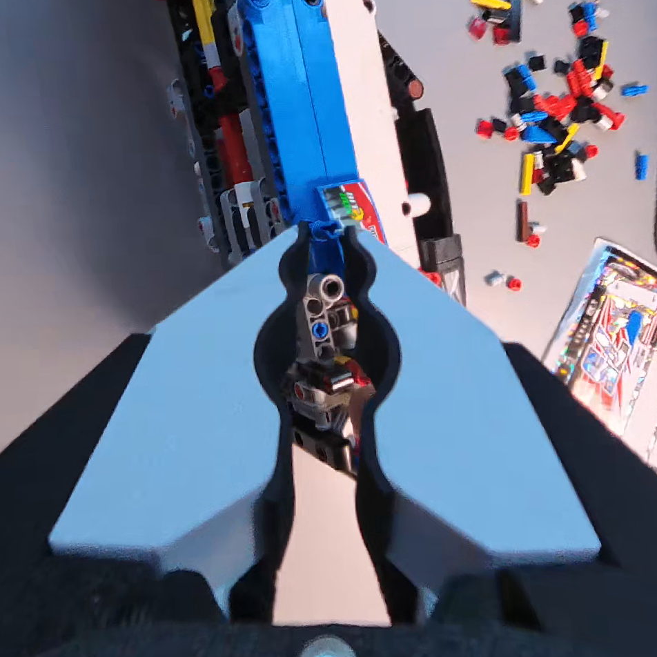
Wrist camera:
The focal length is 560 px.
**In this photo, does the model seen at (x=292, y=87) lie less than 6.3 cm from the point the shot was taken from?
A) Yes B) No**
B

**Measure the point at (x=529, y=108) to the model seen at (x=292, y=87), straight line.
A) 34.7 cm B) 57.6 cm C) 20.9 cm**
C

**Quick sanity check: the point at (x=613, y=199) more than 20 cm out from the camera?
A) No B) Yes**
B

**From the camera, how far is the point at (x=370, y=631)?
A) 3.6 cm B) 5.5 cm**
B

**camera to the point at (x=368, y=45) distance pls
A) 27.8 cm B) 48.0 cm C) 16.1 cm**
C

**From where this photo was taken, how far away is the point at (x=366, y=5)?
A) 9.3 cm B) 16.2 cm C) 5.4 cm**
B

